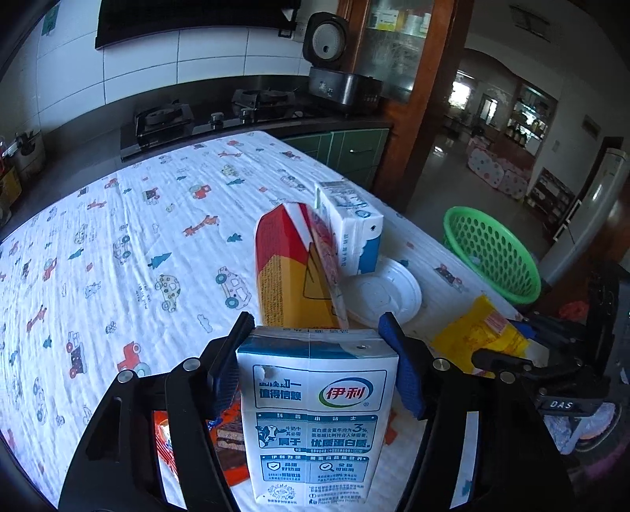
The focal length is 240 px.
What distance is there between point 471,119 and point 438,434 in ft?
18.583

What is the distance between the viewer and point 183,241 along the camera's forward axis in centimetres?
26.4

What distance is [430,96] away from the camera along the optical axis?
2.735ft

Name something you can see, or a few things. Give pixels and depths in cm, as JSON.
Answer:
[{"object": "blue-and-white milk carton", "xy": [315, 417], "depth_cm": 7.9}, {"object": "tablecloth", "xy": [117, 236], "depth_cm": 25.0}]

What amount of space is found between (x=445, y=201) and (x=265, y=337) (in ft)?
8.236

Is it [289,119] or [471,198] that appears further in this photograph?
[471,198]

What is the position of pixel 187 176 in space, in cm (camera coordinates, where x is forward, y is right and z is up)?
(37.0, -22.8, 13.7)

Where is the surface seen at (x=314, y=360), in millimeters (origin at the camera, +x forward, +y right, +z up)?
(81, -1, -38)

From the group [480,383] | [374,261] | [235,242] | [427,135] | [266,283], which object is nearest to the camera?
[480,383]

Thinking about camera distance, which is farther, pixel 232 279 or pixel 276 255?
pixel 232 279

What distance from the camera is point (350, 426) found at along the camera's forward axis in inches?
3.11

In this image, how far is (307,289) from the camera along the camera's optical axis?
16.5 cm

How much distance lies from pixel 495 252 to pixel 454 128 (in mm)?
5345

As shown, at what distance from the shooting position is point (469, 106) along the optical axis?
3644mm

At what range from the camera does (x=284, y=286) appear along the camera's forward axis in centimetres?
16.8

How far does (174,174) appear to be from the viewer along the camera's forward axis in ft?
1.212

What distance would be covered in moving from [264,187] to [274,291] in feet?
0.807

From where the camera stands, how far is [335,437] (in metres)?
0.078
